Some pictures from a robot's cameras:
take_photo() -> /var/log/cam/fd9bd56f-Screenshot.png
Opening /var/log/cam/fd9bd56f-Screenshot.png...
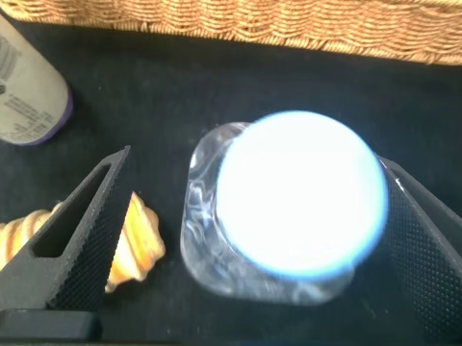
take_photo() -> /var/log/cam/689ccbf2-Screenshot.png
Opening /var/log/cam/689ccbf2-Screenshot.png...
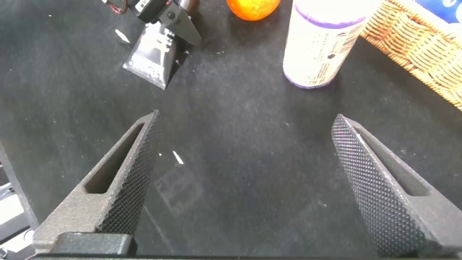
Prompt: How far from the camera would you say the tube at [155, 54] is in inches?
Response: 12.1 inches

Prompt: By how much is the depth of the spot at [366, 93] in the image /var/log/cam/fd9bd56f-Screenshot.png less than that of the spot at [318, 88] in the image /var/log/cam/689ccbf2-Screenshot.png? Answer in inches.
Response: 1.5 inches

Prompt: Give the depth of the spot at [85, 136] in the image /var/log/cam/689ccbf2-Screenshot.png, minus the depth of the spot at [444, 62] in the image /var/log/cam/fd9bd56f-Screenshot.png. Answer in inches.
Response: 2.7 inches

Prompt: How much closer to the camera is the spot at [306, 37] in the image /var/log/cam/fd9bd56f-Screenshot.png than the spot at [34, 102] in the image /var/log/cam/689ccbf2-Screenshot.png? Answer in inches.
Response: 4.1 inches

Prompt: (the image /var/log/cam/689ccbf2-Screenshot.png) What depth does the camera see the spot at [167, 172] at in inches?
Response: 11.0 inches

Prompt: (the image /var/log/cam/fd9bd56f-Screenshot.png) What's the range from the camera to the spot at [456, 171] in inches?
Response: 9.0 inches

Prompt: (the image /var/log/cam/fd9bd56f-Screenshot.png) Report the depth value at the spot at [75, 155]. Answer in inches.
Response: 9.1 inches

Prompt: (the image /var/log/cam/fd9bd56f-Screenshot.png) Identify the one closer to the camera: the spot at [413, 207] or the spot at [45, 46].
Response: the spot at [413, 207]

